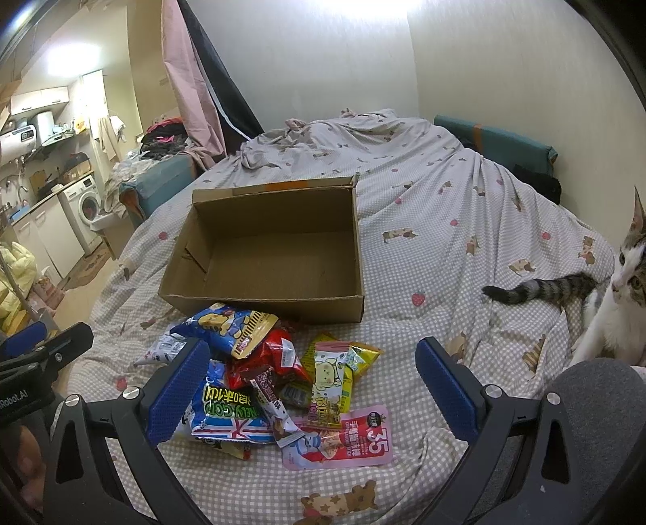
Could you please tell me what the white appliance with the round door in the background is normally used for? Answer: It is normally used for washing clothes.
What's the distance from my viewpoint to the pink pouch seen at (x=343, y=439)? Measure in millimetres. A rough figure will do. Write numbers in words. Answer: Two hundred two millimetres
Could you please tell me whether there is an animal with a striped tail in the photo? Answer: Yes, there is a cat with a striped tail on the right.
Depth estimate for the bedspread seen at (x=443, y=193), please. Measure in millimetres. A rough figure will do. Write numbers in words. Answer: Five hundred sixty-two millimetres
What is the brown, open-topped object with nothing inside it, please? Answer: A cardboard box
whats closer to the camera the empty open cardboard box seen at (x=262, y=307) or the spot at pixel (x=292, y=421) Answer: The spot at pixel (x=292, y=421)
